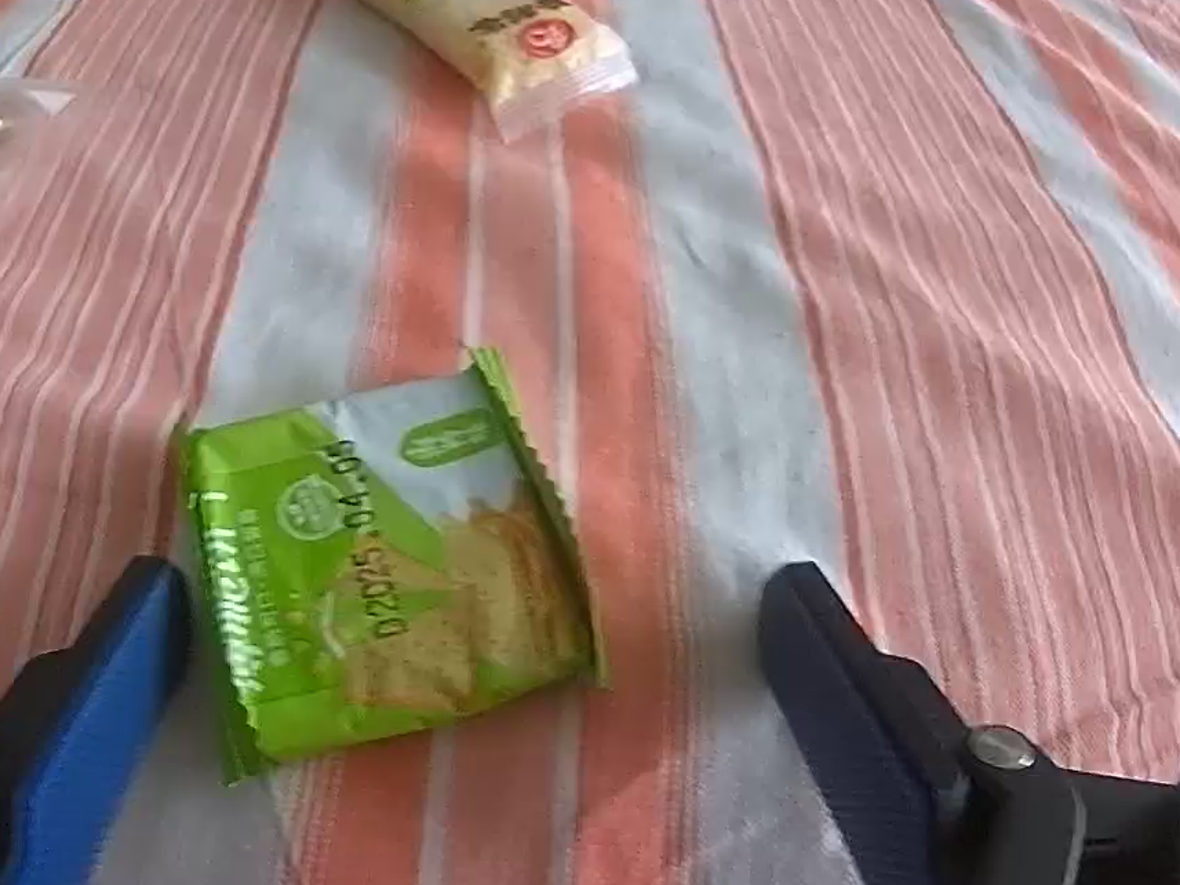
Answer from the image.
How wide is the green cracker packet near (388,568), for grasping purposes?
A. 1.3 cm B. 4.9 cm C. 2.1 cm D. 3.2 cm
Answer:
B. 4.9 cm
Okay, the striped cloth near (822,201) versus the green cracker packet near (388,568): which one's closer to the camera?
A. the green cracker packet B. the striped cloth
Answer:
A. the green cracker packet
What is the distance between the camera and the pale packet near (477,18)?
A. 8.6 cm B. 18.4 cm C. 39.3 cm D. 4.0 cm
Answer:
B. 18.4 cm
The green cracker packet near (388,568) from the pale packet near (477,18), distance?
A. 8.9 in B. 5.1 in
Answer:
B. 5.1 in
